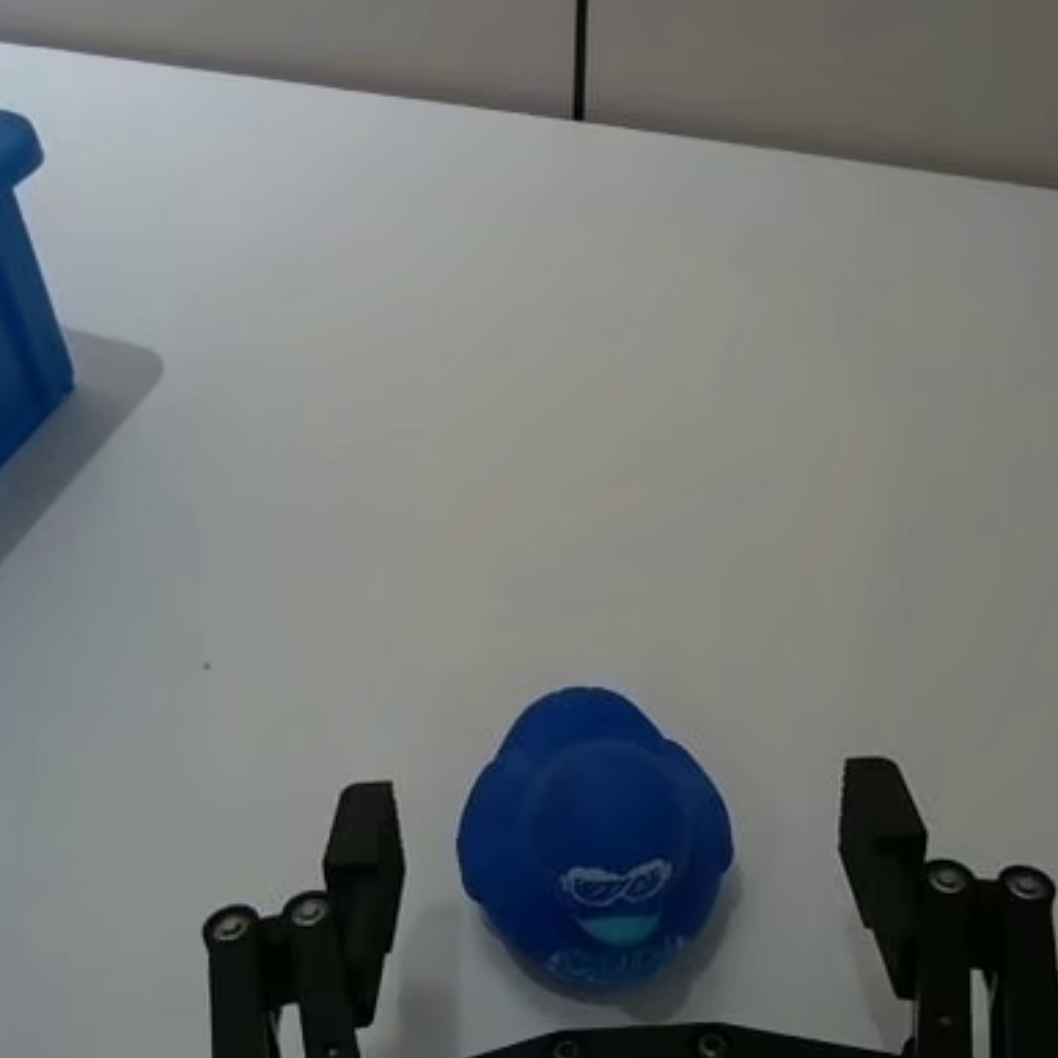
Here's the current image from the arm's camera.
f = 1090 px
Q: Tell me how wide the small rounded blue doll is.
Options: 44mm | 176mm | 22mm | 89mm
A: 44mm
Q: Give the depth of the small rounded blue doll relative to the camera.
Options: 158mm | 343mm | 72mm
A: 158mm
